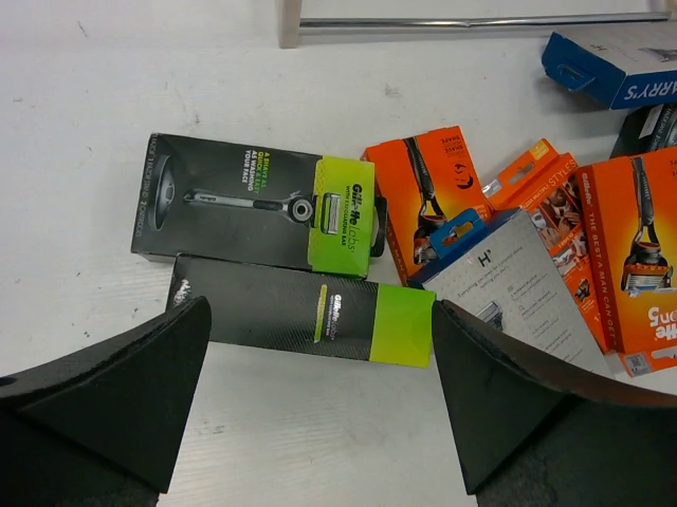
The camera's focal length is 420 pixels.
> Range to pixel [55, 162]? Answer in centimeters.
35.8
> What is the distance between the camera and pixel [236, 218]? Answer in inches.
12.7
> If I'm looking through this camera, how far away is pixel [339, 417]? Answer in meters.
0.368
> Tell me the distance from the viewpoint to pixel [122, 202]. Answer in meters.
0.363
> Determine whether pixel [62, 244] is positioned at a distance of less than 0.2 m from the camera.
No
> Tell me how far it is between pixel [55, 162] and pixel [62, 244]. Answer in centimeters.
7.4
